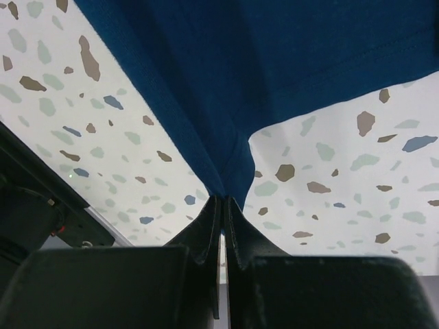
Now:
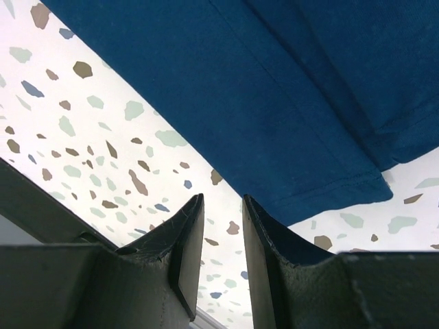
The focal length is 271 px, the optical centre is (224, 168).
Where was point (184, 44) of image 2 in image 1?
out of view
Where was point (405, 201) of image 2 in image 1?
[379, 140]
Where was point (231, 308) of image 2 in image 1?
[158, 236]
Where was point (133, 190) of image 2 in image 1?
[77, 69]
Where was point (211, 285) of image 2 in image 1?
[144, 208]
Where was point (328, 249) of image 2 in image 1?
[288, 179]
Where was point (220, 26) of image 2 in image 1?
out of view
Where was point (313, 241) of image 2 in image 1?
[277, 169]
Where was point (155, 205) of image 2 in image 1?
[104, 97]
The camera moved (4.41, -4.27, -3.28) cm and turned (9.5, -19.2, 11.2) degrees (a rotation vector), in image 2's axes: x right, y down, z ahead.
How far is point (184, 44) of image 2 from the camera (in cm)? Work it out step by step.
Match in image 1: out of view, so can't triangulate
Depth ≈ 15.9 cm
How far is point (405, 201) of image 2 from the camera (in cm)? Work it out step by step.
Match in image 1: (379, 140)
Lens distortion: small
Without the rotation = (379, 140) rotated by (-9.5, 19.2, -11.2) degrees = (523, 135)
Disparity in x = 523 - 405 = 118 px
Pixels from centre = 523 - 224 = 299 px
Depth = (focal length · move right - pixels from centre · move ahead) / disparity = (271 · 4.41 - 299 · (-3.28)) / 118 = (1195.11 - (-980.72)) / 118 = 2175.83 / 118 = 18.4 cm
